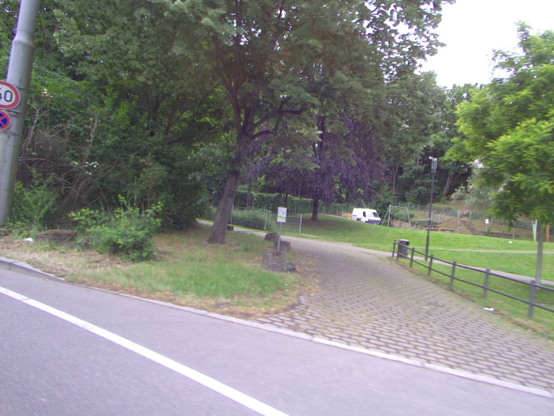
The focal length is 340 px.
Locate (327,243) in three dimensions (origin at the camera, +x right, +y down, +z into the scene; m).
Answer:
(2.96, 1.99, 19.85)

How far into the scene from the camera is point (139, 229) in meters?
7.31

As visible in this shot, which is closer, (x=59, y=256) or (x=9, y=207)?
(x=59, y=256)

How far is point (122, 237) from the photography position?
700cm

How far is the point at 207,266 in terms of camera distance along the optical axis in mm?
7317

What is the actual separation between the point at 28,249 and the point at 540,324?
984 centimetres

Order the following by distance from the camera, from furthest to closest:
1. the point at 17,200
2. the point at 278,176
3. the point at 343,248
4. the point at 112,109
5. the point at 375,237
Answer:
the point at 278,176
the point at 375,237
the point at 343,248
the point at 112,109
the point at 17,200

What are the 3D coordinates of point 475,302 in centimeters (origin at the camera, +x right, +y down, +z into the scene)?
(459, 209, 756)

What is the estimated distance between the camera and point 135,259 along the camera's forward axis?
7032mm

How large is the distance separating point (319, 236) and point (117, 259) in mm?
18517

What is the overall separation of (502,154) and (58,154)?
1270 cm

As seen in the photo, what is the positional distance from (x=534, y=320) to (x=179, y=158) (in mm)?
11650

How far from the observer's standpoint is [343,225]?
1091 inches

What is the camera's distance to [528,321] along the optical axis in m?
6.00

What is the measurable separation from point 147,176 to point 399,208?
50.5 meters

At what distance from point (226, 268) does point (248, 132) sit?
18.9 feet

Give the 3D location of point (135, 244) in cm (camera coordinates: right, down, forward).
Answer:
(-283, 71, 705)

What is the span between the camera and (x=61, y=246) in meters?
7.58

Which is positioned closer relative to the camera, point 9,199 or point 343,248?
point 9,199

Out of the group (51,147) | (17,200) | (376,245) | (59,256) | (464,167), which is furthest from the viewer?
(464,167)

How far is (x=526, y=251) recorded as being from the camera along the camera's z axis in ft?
66.9

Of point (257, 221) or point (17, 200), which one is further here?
point (257, 221)

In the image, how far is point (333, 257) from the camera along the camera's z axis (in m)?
12.9
